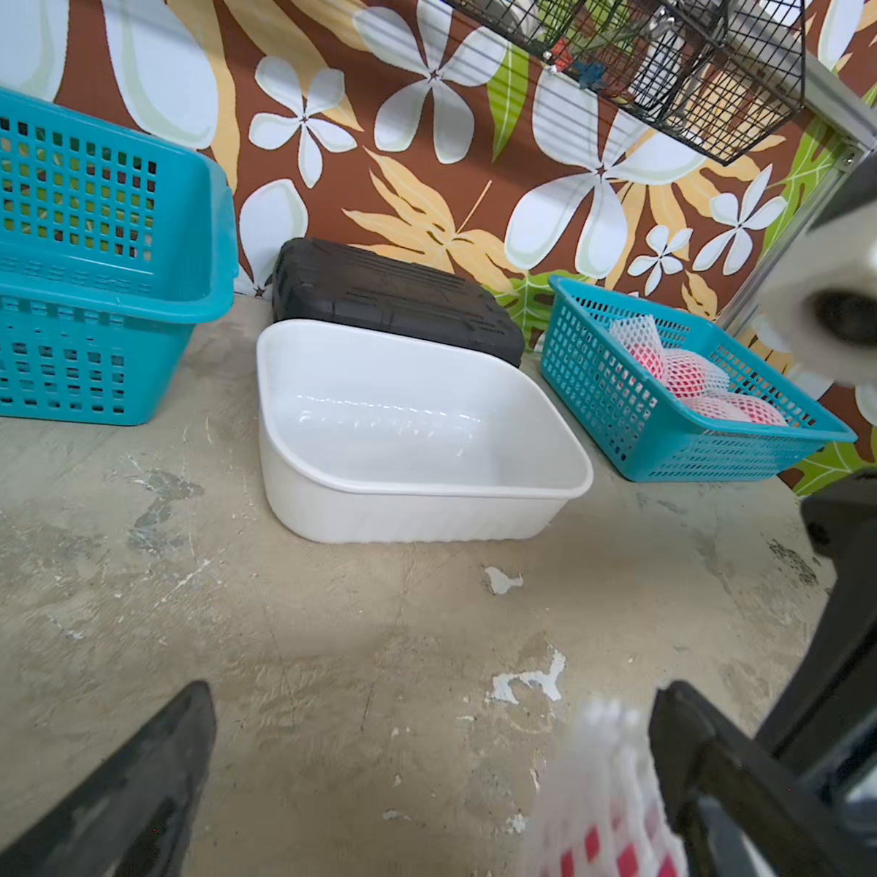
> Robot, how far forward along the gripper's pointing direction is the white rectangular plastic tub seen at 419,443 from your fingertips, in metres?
0.310
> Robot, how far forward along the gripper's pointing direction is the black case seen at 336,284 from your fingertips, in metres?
0.374
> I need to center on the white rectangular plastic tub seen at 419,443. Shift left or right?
left
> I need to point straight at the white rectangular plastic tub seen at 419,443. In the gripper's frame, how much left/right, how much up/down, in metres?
left 0.015, then down 0.109
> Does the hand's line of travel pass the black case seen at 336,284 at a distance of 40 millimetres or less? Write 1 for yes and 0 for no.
0
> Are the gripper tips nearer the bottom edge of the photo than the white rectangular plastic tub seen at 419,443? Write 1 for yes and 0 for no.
1
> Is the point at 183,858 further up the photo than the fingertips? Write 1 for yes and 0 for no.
0
